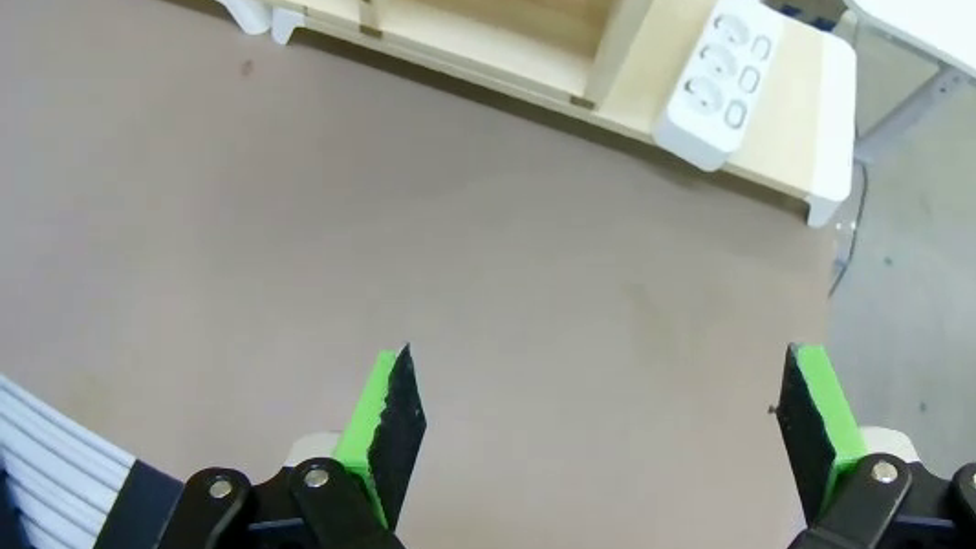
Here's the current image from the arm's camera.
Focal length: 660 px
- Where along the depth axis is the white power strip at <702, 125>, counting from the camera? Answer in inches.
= 20.9
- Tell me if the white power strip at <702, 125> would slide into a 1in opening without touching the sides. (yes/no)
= no
